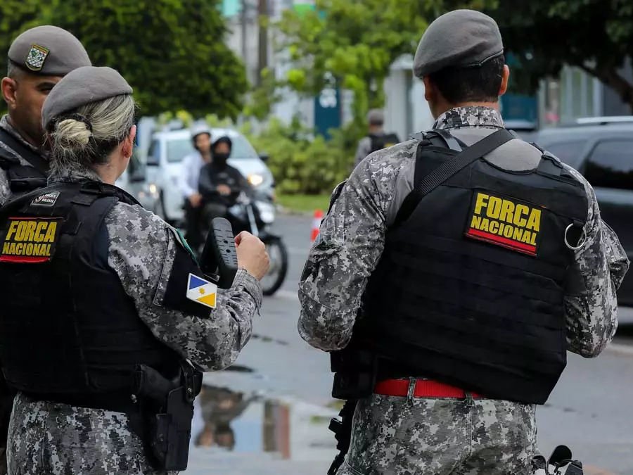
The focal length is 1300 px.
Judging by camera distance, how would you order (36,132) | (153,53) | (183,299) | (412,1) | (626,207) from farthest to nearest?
(153,53), (412,1), (626,207), (36,132), (183,299)

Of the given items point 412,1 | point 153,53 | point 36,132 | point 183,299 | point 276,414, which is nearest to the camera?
point 183,299

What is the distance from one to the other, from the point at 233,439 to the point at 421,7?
1505 cm

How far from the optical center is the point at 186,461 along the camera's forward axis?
125 inches

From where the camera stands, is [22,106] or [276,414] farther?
[276,414]

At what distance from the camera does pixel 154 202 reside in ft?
69.1

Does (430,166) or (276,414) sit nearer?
(430,166)

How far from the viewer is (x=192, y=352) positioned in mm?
3101

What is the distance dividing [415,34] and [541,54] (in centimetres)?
788

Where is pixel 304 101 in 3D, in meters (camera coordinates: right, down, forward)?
(-0.39, -4.57, 43.84)

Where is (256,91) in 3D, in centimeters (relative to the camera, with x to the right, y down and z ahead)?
(-148, -358, 3202)

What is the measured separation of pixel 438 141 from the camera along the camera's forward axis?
3208 mm

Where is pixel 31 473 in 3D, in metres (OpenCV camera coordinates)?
(-0.70, 0.58, 3.19)

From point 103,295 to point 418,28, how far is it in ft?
85.4

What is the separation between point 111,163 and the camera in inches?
126

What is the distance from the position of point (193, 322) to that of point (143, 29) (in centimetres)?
2536

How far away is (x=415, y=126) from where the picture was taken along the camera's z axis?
123ft

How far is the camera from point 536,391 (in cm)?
321

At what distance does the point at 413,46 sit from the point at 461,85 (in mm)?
25589

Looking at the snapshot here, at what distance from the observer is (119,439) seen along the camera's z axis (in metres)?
3.11

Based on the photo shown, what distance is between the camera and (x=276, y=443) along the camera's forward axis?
691 cm

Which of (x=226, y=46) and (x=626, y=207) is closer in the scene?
(x=626, y=207)

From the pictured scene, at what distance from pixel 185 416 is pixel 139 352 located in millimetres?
207
